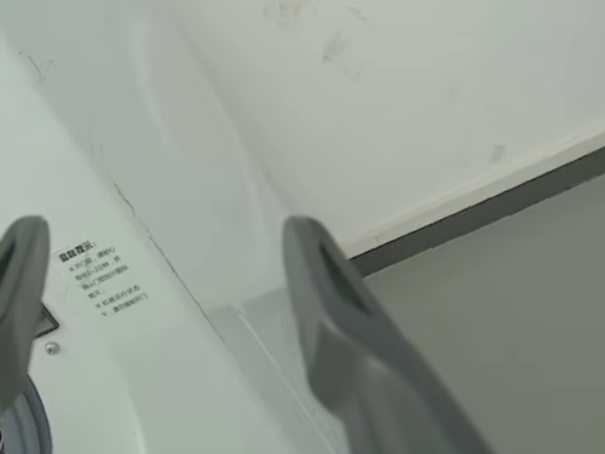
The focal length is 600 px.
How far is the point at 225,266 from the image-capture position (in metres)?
0.424

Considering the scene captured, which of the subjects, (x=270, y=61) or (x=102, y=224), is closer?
(x=102, y=224)

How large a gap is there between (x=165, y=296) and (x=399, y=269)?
767 millimetres

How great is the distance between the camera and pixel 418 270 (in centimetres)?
103.3

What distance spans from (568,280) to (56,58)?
2.535 ft

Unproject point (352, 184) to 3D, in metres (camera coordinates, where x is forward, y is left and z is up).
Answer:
(1.003, -0.076, 0.070)

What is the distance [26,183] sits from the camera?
0.278 m

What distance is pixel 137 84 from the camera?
418 mm

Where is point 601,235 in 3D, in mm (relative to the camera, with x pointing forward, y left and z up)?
(920, -396, -9)

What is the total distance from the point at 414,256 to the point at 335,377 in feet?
3.249

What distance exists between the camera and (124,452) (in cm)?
40.0

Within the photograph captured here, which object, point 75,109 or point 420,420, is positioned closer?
point 420,420

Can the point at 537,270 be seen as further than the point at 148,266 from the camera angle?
Yes

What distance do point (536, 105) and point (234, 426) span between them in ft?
2.502

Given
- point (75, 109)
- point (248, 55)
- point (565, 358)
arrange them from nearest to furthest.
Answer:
point (75, 109) < point (565, 358) < point (248, 55)

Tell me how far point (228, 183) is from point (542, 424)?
440 millimetres

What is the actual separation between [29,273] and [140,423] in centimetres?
30.0

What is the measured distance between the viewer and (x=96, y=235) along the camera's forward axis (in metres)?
0.297

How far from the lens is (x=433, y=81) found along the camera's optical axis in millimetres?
934

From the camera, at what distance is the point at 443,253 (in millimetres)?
1033

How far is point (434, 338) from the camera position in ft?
2.947

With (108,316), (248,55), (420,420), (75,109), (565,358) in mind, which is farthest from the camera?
(248,55)

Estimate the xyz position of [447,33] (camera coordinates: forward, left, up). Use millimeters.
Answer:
(903, -199, 276)
